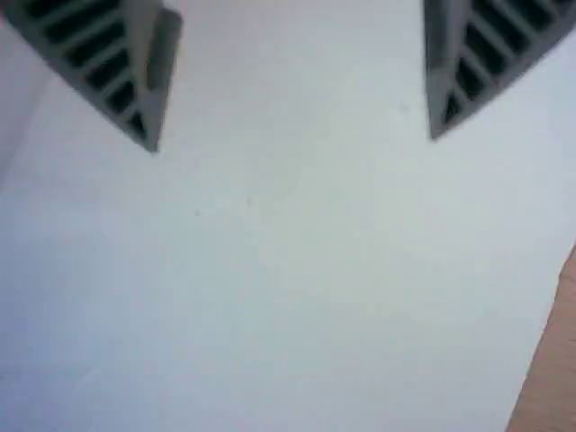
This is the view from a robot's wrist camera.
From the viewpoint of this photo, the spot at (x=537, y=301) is 219 millimeters away.
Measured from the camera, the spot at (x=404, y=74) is 221 millimeters away.
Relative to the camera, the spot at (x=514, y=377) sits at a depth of 223 millimeters.
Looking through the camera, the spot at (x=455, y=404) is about 226 millimeters away.
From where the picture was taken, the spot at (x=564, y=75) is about 212 millimeters away.
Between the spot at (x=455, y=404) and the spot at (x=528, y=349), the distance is 49 millimeters.
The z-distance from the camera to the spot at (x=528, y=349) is 221 millimeters.
